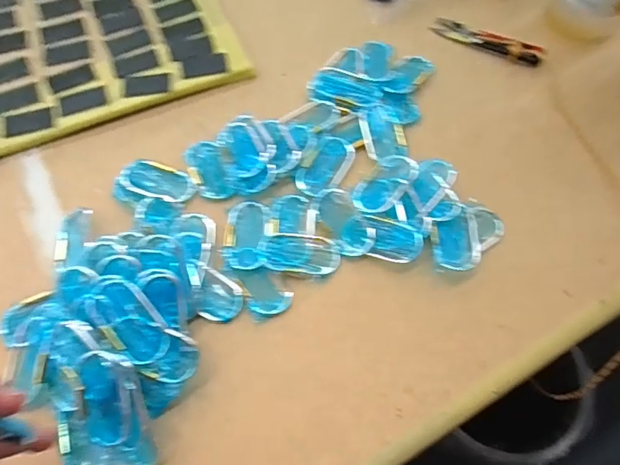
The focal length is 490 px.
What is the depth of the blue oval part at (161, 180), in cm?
39.4
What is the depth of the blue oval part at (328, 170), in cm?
39.9
